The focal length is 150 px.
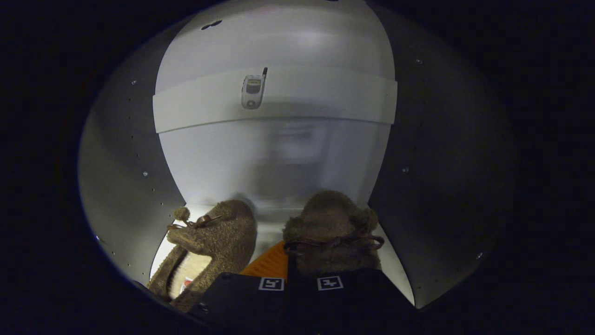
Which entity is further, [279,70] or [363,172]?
[363,172]

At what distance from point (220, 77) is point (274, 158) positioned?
0.445 ft

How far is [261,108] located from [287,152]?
6.9 centimetres

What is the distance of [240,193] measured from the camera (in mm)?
223

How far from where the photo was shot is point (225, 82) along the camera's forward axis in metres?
0.122

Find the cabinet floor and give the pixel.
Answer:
[269,232]

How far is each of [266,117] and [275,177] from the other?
3.68 inches

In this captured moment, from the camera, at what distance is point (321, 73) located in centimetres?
12.7

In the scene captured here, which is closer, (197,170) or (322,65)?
(322,65)

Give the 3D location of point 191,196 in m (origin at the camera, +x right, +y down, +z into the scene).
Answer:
(-0.198, 0.047, 0.223)

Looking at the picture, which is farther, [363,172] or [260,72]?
[363,172]

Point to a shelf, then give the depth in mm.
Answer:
[279,97], 143 mm

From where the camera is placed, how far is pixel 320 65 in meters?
0.121

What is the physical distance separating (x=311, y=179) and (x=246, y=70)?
18.0 cm

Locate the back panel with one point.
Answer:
[279, 158]

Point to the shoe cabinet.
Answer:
[116,153]

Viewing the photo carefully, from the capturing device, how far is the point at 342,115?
0.158m

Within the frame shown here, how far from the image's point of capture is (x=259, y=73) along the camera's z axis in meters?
0.123

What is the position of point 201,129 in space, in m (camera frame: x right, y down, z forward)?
(-0.125, -0.063, 0.154)

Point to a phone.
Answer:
(253,90)

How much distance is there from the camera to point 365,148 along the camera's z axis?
0.621 ft

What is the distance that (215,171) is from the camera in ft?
0.637
